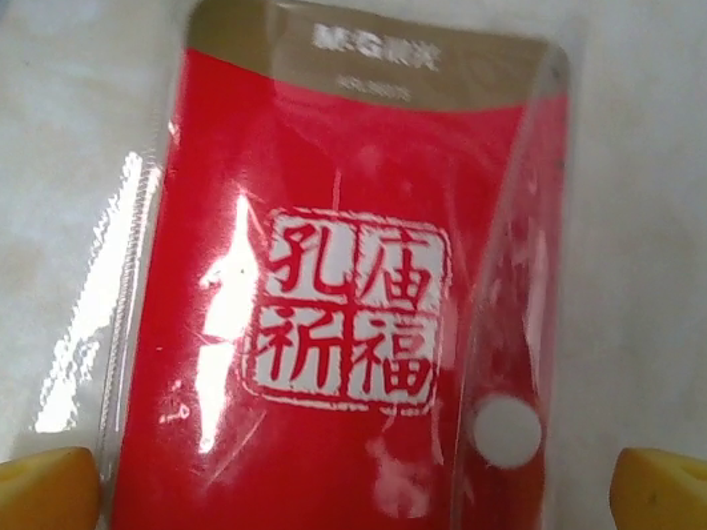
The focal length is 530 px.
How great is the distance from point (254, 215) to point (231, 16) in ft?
0.14

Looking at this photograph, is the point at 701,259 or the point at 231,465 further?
the point at 701,259

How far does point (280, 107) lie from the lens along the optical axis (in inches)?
4.01

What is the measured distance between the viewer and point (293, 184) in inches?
3.89

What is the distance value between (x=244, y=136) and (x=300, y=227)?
2.1 cm

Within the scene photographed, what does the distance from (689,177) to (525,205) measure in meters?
0.04

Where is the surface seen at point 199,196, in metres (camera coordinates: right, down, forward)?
(-0.028, -0.013, 0.097)

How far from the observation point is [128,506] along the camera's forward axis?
0.09 metres

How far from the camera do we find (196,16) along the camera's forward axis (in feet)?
0.35

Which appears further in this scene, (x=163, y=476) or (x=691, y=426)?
(x=691, y=426)

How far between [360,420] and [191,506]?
0.106ft

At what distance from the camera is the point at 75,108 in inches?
4.11

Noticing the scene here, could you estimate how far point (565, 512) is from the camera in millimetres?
106

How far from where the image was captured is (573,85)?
0.12 m

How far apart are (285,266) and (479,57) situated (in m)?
0.06

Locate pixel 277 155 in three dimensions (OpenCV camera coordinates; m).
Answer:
(-0.014, -0.021, 0.100)

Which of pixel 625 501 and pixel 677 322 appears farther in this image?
pixel 677 322

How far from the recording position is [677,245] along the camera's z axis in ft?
0.38

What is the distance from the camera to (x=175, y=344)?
0.301 ft

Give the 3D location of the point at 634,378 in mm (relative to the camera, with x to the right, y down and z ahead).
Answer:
(61, 25, 112)
